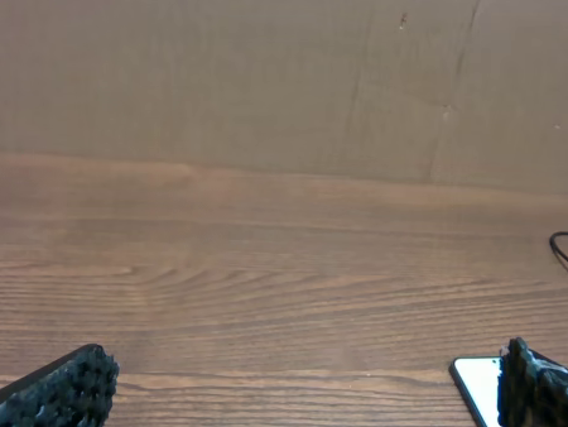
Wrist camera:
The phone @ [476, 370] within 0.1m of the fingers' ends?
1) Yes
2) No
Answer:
2
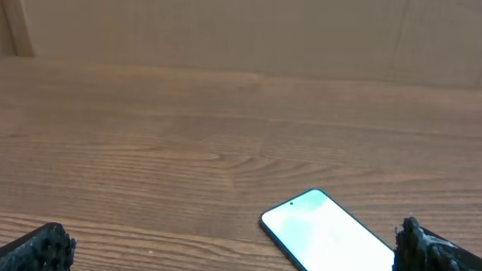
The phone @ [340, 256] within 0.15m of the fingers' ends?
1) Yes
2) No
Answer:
2
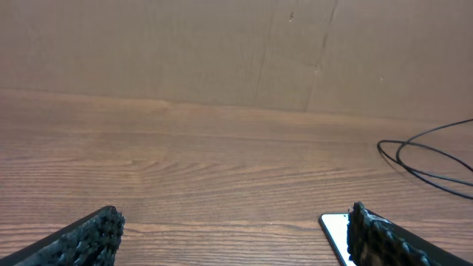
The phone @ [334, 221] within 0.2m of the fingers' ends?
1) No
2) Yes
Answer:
1
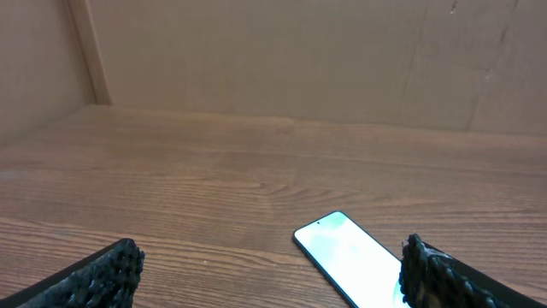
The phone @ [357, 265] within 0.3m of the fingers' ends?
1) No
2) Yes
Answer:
2
